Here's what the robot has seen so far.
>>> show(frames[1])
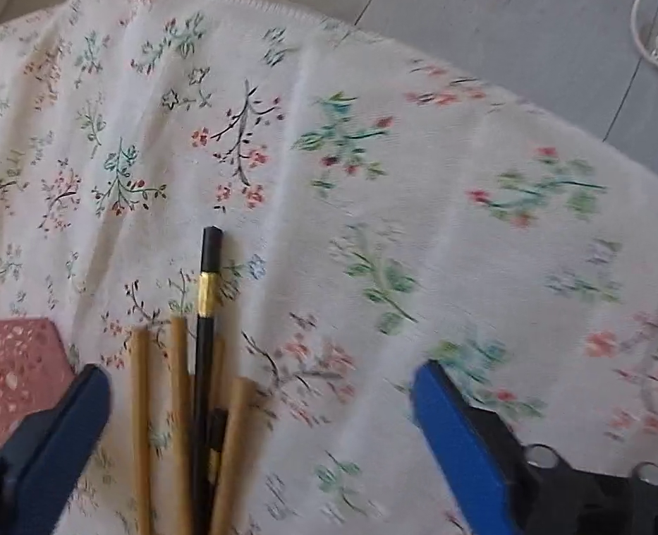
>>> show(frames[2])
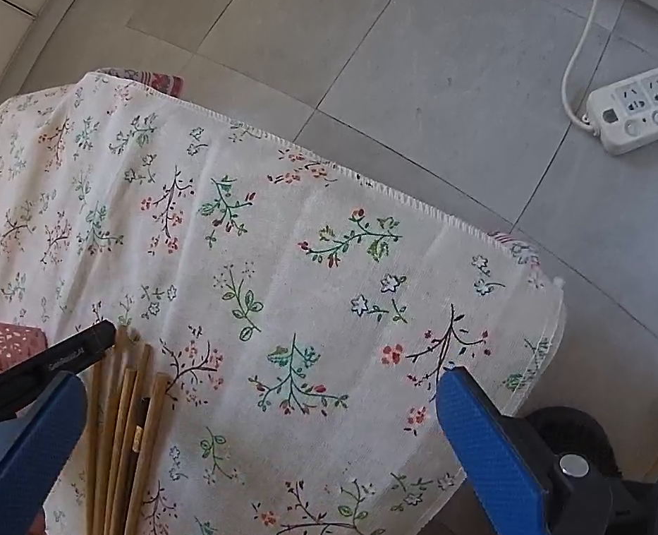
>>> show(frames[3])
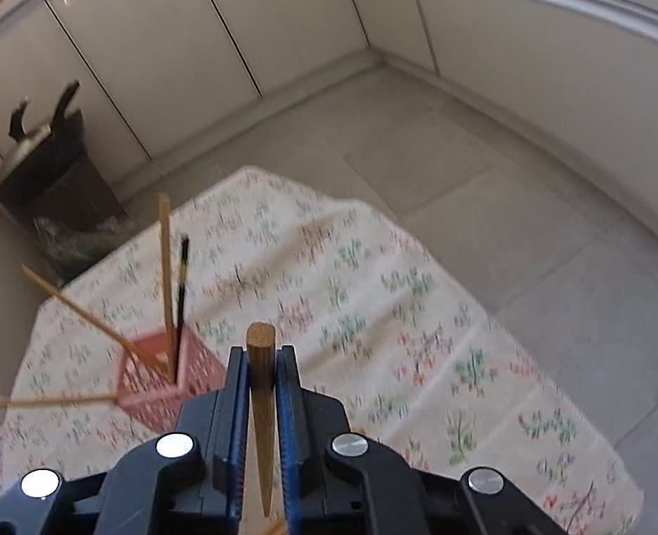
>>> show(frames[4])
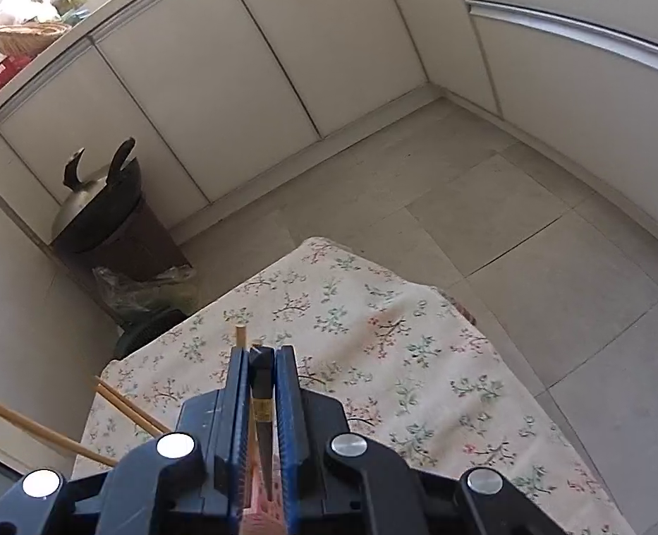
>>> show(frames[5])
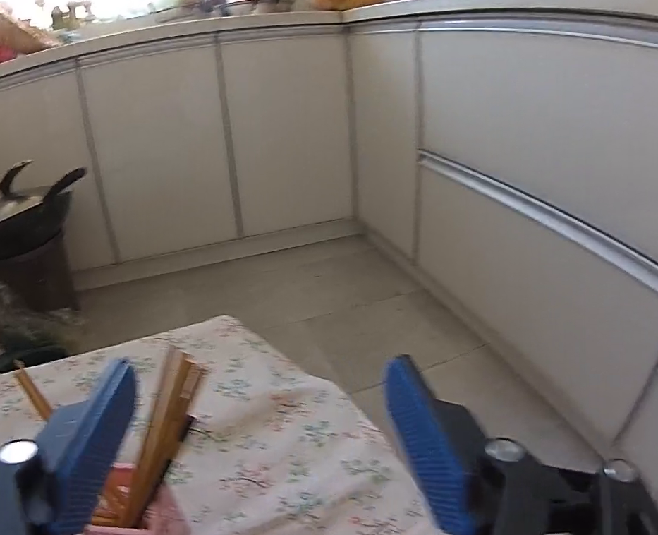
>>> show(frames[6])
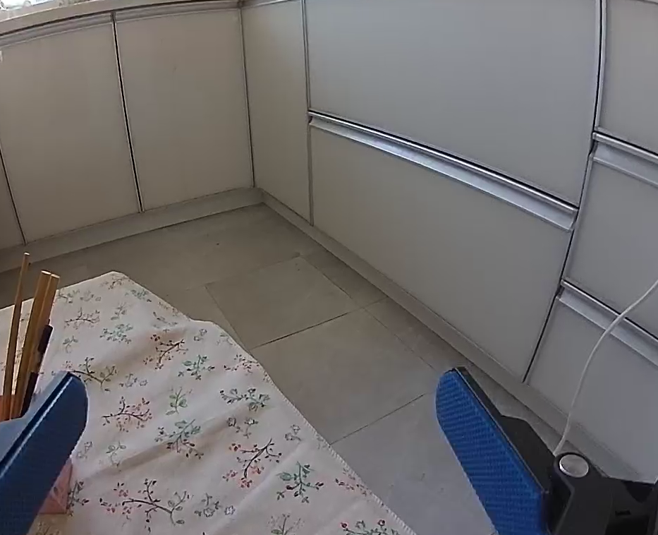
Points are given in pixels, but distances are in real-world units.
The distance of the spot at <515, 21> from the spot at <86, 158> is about 1170 mm.
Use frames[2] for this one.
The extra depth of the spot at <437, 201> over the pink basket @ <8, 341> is 189 mm.
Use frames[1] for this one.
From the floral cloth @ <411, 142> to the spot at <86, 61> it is 227 mm.
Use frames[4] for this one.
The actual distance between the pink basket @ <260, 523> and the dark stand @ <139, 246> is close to 900 mm.
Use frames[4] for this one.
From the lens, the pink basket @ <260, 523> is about 334 mm away.
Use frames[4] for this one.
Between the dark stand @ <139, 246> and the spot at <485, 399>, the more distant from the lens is the dark stand @ <139, 246>.
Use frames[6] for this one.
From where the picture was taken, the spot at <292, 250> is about 1275 mm away.
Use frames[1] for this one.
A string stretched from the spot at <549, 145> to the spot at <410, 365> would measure 102 mm.
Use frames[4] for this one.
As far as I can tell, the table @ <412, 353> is 473 mm from the camera.
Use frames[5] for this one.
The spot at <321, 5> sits 1158 mm from the camera.
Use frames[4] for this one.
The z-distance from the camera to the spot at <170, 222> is 1327 mm.
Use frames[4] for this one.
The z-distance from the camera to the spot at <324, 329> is 536 mm.
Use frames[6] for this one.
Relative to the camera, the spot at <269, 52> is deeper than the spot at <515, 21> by 615 mm.
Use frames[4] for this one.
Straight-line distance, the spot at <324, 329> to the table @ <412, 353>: 119 mm.
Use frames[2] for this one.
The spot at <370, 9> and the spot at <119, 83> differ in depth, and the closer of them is the spot at <119, 83>.
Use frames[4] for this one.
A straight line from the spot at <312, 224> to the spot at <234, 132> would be 360 mm long.
